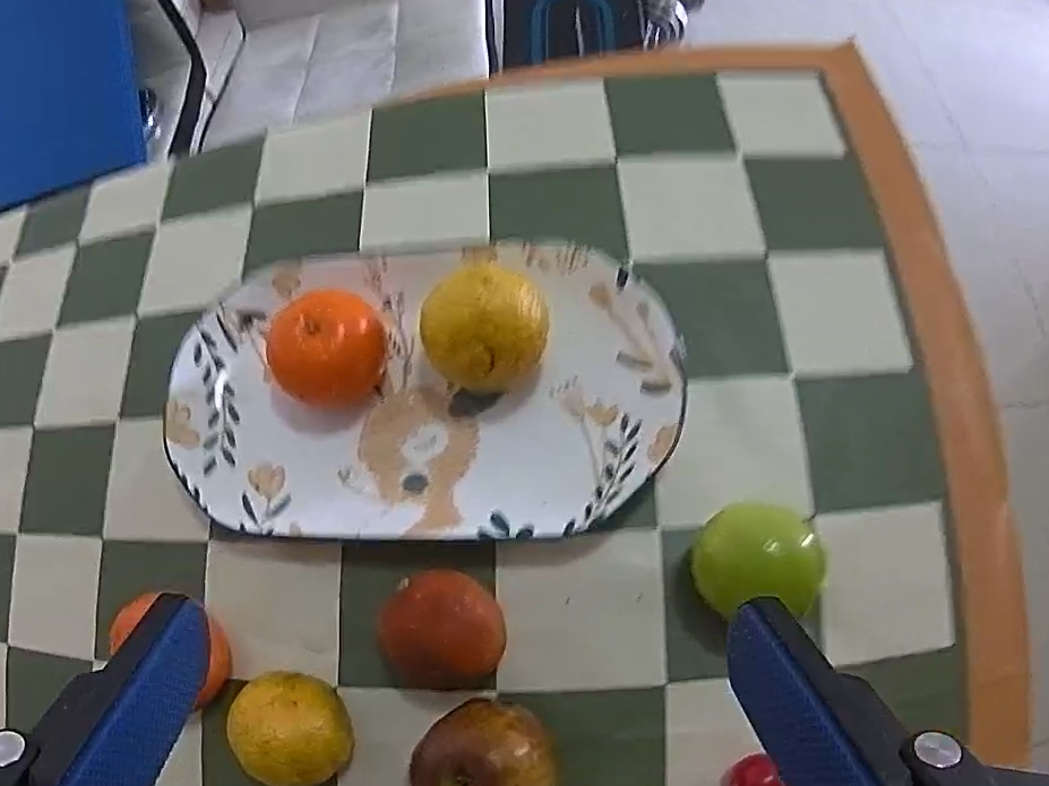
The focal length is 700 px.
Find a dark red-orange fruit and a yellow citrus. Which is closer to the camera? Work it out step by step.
Dark red-orange fruit: at (440, 629), depth ≈ 27.4 cm
Yellow citrus: at (483, 327), depth ≈ 30.5 cm
Depths: 27.4 < 30.5
Closer to the camera: dark red-orange fruit
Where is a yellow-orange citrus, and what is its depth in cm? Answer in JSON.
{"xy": [291, 728], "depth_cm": 27.0}
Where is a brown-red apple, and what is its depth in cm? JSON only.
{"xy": [483, 770], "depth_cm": 24.9}
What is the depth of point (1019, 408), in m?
0.94
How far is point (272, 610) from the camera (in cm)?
34.0
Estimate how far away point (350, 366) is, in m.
0.33
